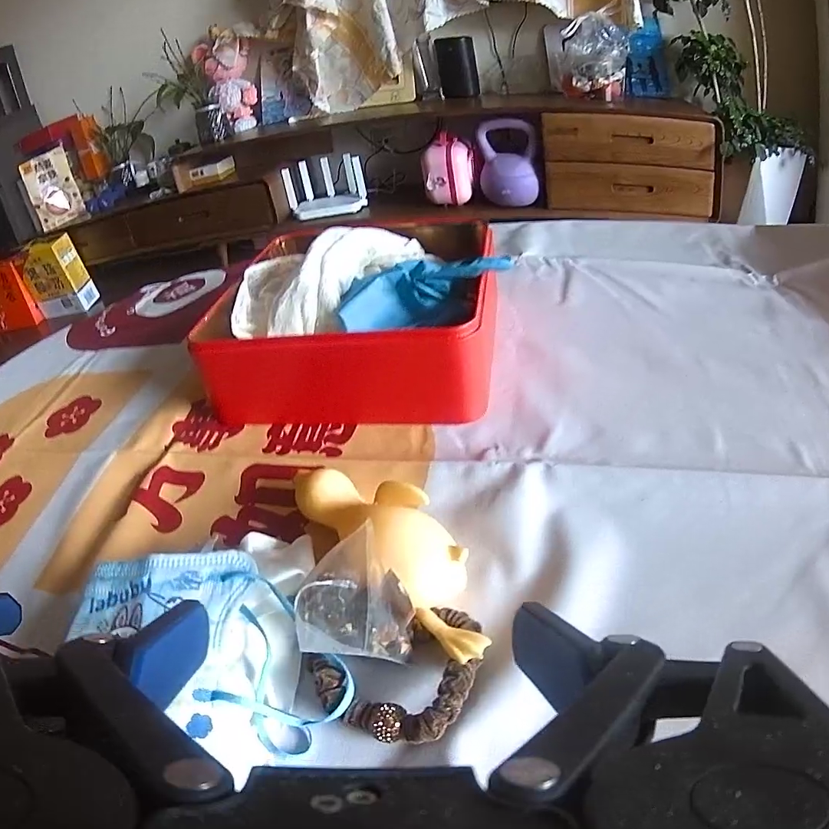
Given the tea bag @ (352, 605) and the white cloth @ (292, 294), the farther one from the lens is the white cloth.
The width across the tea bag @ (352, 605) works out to 3.9cm.
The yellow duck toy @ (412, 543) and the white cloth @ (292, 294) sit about 21.0cm from each other.
